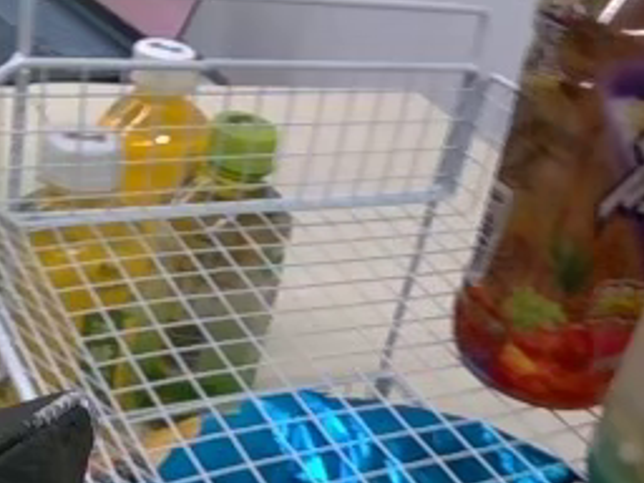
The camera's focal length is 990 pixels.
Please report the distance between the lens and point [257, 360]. It's 0.445 metres away.
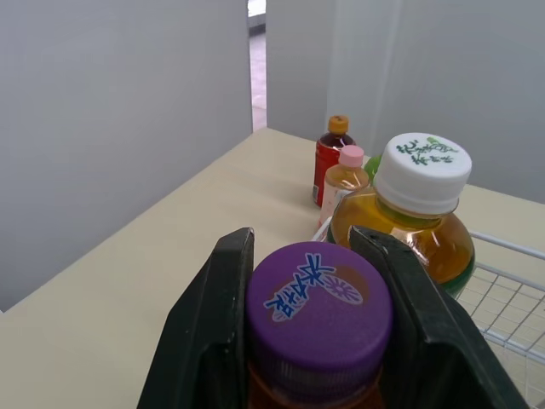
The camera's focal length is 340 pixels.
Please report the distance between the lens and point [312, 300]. It's 0.067 metres away.
